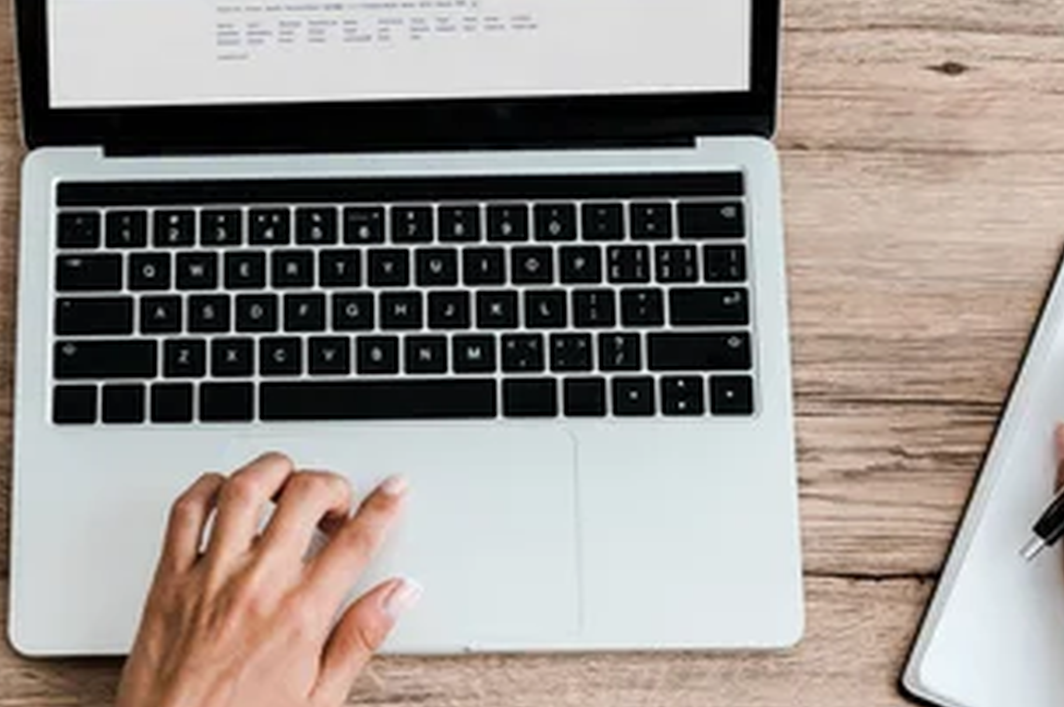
* **the laptop keyboard overall length:** 0.3 metres
* **sensor-to-laptop at (411,120) distance:** 1.3 metres
